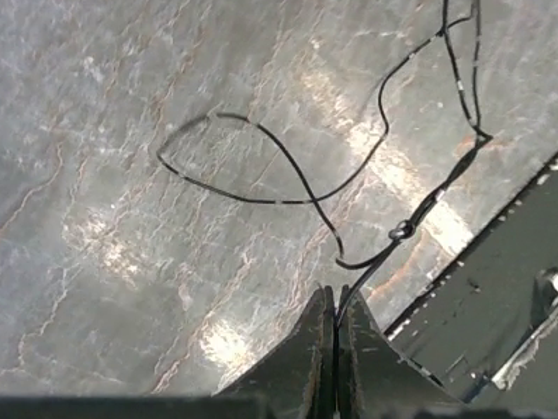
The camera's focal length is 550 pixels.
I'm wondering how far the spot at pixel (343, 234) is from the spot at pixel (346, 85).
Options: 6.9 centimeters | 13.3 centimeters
6.9 centimeters
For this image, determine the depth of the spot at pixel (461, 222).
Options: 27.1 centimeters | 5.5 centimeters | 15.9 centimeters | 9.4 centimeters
27.1 centimeters
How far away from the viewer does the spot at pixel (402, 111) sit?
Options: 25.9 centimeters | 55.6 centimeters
25.9 centimeters
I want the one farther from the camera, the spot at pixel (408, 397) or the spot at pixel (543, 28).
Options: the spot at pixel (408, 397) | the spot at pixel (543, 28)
the spot at pixel (543, 28)
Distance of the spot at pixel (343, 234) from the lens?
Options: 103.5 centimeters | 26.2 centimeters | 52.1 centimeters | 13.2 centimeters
26.2 centimeters
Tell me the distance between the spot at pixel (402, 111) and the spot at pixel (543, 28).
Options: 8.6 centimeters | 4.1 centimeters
8.6 centimeters
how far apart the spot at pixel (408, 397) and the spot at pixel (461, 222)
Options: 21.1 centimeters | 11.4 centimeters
21.1 centimeters
